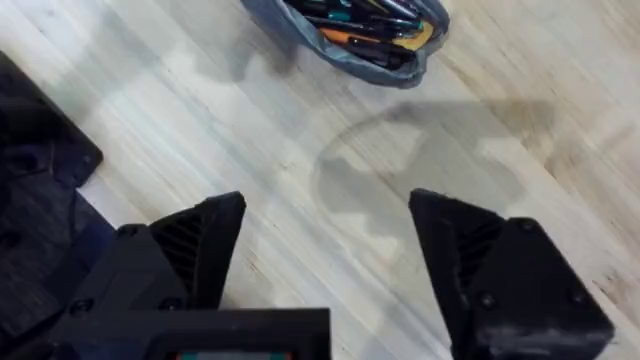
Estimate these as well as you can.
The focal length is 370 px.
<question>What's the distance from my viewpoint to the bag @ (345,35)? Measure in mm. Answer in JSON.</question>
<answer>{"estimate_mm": 365}</answer>
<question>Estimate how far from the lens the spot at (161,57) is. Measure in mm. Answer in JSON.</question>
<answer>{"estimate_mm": 446}</answer>
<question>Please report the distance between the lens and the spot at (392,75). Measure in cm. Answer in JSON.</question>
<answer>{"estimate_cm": 32.7}</answer>
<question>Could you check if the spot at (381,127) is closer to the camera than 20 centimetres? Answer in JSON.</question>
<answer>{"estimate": false}</answer>
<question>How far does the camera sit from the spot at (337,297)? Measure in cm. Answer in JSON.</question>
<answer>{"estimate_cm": 46.7}</answer>
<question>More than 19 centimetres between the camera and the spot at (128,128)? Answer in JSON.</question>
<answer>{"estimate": true}</answer>
